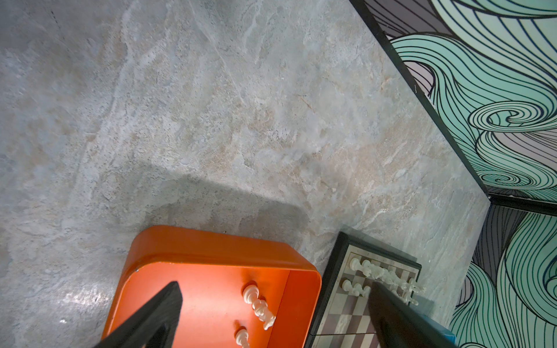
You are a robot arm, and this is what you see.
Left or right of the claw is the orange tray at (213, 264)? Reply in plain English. In the photo, the orange tray at (213, 264) is found to the left of the gripper.
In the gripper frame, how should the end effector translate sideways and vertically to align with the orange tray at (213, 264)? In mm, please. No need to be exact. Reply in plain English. Aligning the claw with the orange tray at (213, 264) in gripper coordinates takes 45 millimetres left and 33 millimetres down.
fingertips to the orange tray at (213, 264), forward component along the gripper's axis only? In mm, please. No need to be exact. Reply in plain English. The gripper's remaining advance to be level with the orange tray at (213, 264) is 45 millimetres.
